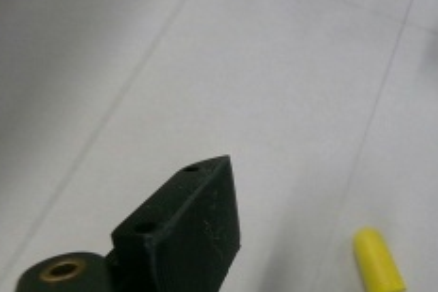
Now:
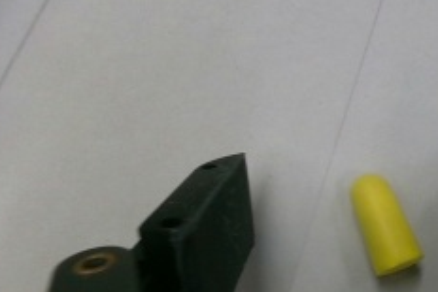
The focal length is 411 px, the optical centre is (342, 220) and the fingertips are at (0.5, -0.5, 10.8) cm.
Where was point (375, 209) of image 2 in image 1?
[371, 252]
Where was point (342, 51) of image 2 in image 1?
[347, 135]
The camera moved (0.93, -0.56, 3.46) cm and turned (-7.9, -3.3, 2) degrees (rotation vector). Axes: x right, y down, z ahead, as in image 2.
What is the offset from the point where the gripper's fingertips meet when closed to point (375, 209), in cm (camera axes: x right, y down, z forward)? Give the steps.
In image 1: (371, 252)
Lens distortion: small
Without the rotation = (371, 252) rotated by (7.9, 3.3, -2) degrees = (395, 194)
Shift in x = 395 - 375 = 20 px
Pixels from centre = 395 - 342 = 53 px
Depth = (focal length * move right - pixels from centre * move ahead) / shift = (411 * 0.93 - 53 * 3.46) / 20 = (382.23 - 183.38) / 20 = 198.85 / 20 = 9.9 cm
Right of the camera = (x - centre x) * depth / focal length = (375 - 342) * 9.9 / 411 = 0.8 cm
Down from the camera = (y - centre y) * depth / focal length = (209 - 220) * 9.9 / 411 = -0.3 cm
From the fingertips = (right, down, depth) - fingertips = (0.8, -0.3, 9.9) - (0.5, -0.5, 10.8) = (0.3, 0.2, -0.9) cm
Between the fingers? yes
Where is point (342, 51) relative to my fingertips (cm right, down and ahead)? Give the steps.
In image 1: (347, 135)
Lens distortion: small
Without the rotation = (347, 135) rotated by (7.9, 3.3, -2) degrees = (367, 73)
Shift in x = 367 - 342 = 25 px
Pixels from centre = 367 - 342 = 25 px
Depth = (focal length * move right - pixels from centre * move ahead) / shift = (411 * 0.93 - 25 * 3.46) / 25 = (382.23 - 86.5) / 25 = 295.73 / 25 = 11.8 cm
Right of the camera = (x - centre x) * depth / focal length = (342 - 342) * 11.8 / 411 = 0.0 cm
Down from the camera = (y - centre y) * depth / focal length = (51 - 220) * 11.8 / 411 = -4.9 cm
From the fingertips = (right, down, depth) - fingertips = (0.0, -4.9, 11.8) - (0.5, -0.5, 10.8) = (-0.5, -4.4, 1.0) cm
Between the fingers? no
